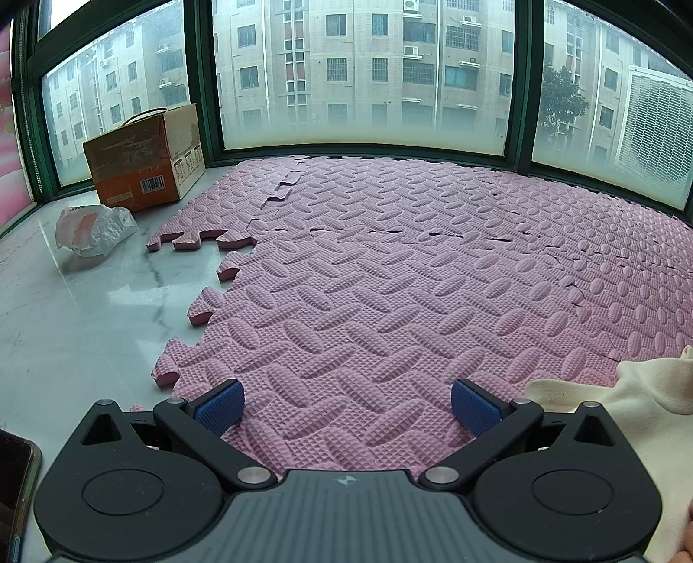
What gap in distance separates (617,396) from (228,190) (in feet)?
1.549

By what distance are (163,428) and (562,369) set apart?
0.205 m

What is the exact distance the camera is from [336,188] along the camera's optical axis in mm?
390

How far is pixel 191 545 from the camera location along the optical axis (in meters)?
0.038

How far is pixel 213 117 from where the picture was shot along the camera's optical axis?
51.9 centimetres

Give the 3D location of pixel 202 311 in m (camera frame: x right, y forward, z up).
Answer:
(-0.105, 0.216, -0.005)

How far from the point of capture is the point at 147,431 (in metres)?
0.079

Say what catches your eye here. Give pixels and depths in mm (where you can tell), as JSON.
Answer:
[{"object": "dark phone", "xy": [15, 494]}, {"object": "cardboard box", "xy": [147, 173], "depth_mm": 385}, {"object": "cream sweater", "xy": [641, 390]}, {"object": "pink foam mat", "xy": [390, 282], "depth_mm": 235}]

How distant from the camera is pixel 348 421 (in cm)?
14.8

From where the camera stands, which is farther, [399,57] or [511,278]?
[399,57]

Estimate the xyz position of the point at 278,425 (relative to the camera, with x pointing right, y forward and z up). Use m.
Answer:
(-0.034, 0.146, -0.058)

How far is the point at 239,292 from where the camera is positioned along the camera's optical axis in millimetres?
231

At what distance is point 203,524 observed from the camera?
0.043 meters

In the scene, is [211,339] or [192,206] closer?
[211,339]

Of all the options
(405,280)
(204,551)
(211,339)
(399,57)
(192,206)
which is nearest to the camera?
(204,551)

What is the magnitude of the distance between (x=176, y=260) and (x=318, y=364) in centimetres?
21.0

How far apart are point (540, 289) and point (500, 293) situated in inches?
1.62

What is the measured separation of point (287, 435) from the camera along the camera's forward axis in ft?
0.465
